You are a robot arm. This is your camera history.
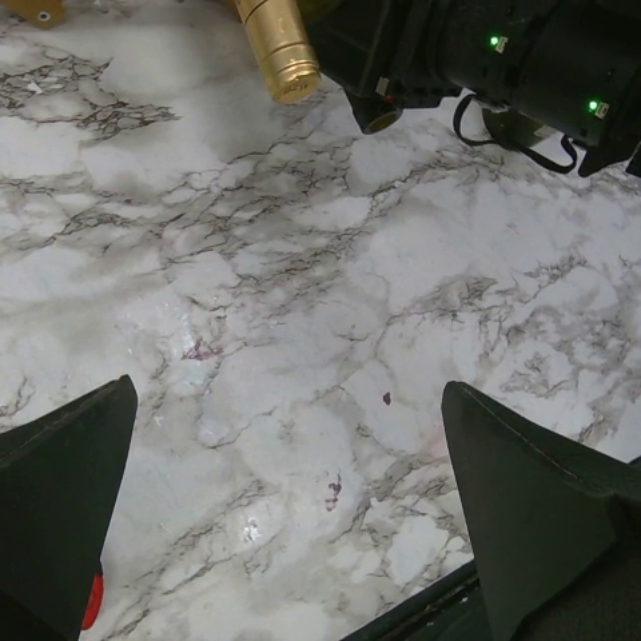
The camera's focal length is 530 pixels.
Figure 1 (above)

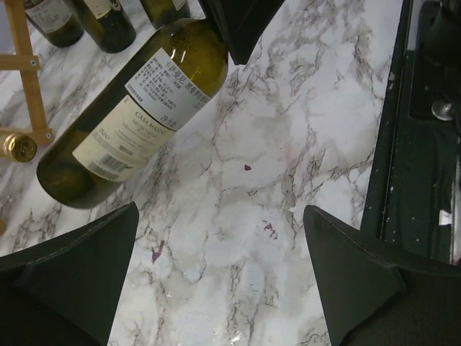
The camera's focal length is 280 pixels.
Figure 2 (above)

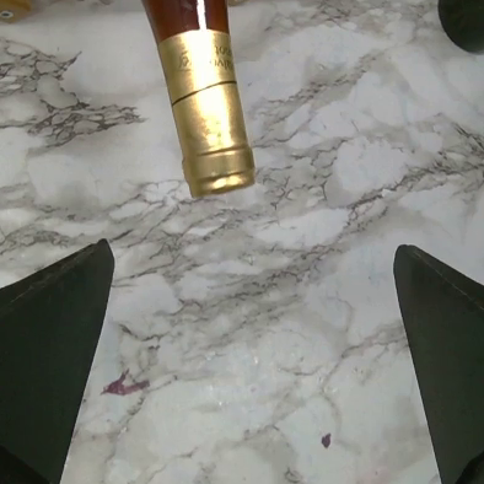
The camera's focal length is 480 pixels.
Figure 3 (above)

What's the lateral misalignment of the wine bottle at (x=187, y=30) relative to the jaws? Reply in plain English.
26 mm to the left to line up with the wine bottle at (x=187, y=30).

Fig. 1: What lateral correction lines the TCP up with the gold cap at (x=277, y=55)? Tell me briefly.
Just about 10 mm to the left.

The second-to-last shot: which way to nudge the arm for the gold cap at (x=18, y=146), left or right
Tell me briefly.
Left for the gold cap at (x=18, y=146).

